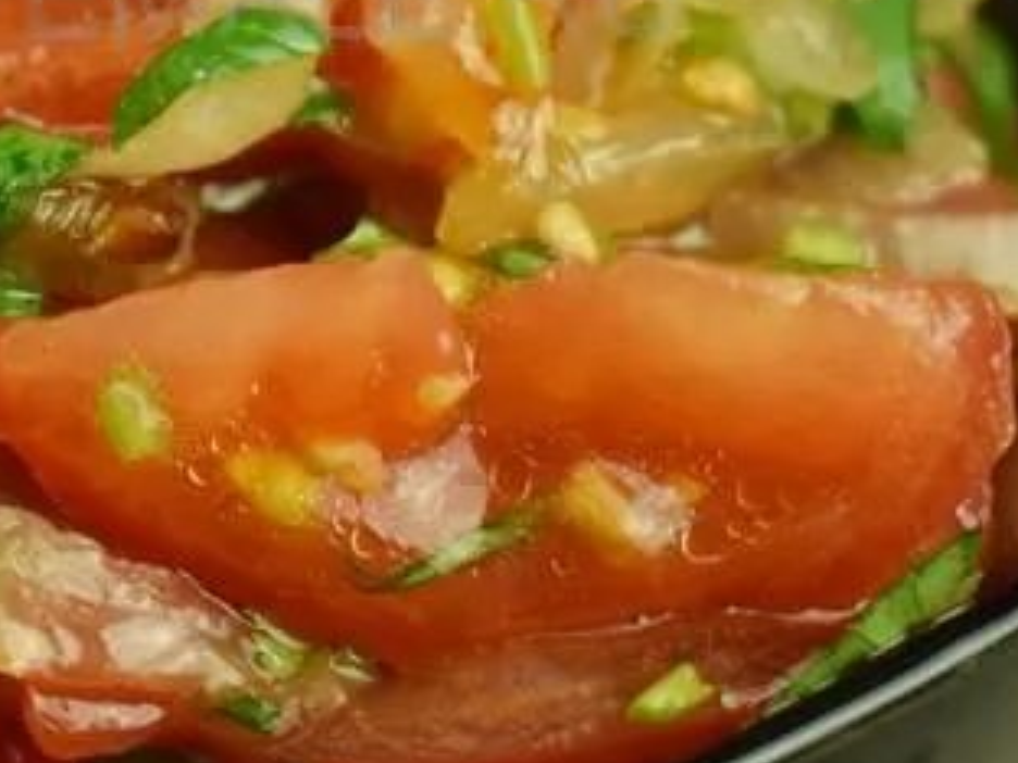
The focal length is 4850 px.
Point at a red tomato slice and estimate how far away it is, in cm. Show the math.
Pixel: (722, 441)
Edges: (389, 598), (1009, 383)
Size in pixels = sqrt((1009 - 389)**2 + (598 - 383)**2) = 656 px
Physical size ~ 3.1 cm
Distance = focal length * physical size / size in pixels = 4850 * 3.1 / 656 = 22.9 cm
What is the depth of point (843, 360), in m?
0.233
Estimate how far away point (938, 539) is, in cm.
23.8
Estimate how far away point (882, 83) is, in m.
0.259
